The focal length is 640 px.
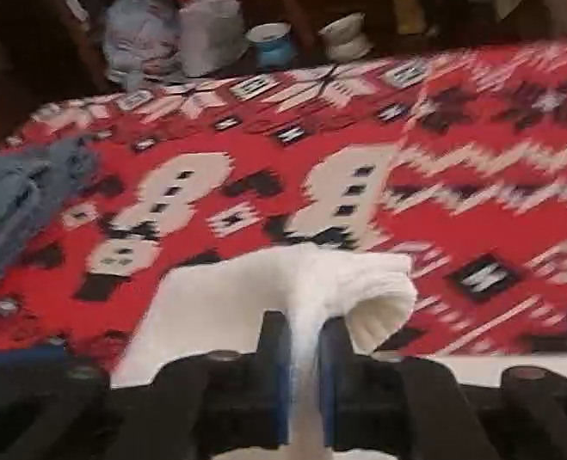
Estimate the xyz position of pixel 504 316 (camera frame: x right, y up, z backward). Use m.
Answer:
(0.089, -0.036, -0.247)

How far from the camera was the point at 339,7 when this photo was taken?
1713 millimetres

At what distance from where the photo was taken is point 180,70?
2.013 m

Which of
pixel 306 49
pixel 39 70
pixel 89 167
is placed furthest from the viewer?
pixel 39 70

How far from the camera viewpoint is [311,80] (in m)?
0.473

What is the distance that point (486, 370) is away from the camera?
0.213m

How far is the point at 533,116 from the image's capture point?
348 millimetres

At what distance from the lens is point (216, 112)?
0.484 metres

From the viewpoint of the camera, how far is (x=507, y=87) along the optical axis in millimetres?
383

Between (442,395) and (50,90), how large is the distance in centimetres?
245.1

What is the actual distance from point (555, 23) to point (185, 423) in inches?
44.76

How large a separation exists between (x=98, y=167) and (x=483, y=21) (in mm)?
1412

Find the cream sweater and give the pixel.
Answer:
[316,285]

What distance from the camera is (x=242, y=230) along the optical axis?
35.1 centimetres

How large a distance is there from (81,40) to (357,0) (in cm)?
96.7

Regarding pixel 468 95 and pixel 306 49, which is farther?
pixel 306 49

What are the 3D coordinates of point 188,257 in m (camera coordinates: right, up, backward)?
(-0.052, -0.015, -0.348)

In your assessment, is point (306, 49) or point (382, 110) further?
point (306, 49)
